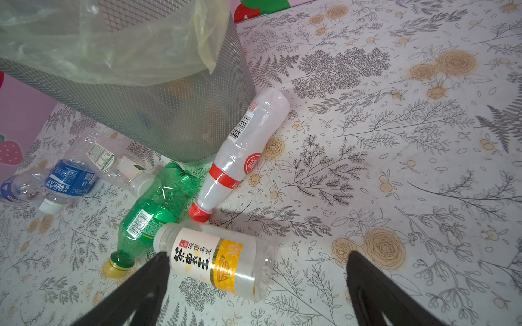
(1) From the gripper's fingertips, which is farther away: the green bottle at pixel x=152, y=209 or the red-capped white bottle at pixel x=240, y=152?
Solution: The green bottle.
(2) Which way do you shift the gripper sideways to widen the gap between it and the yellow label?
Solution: Right.
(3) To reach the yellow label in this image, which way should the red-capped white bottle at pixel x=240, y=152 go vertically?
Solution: Down.
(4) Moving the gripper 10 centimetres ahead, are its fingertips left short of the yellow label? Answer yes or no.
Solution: No.
